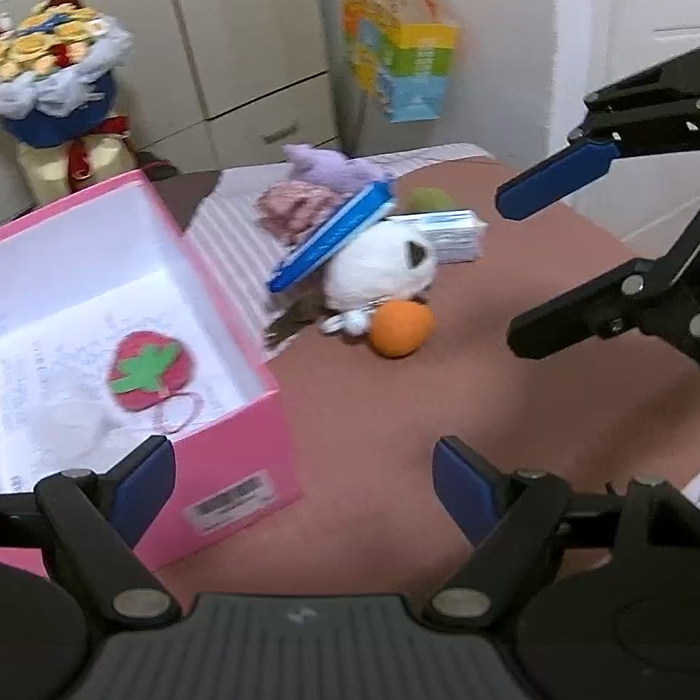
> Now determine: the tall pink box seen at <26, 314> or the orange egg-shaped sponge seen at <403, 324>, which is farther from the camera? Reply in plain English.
The tall pink box lies farther out.
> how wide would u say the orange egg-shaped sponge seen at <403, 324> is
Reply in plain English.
4.3 cm or so.
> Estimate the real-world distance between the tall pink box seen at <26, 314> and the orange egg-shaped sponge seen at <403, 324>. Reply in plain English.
I'd say 33.9 cm.
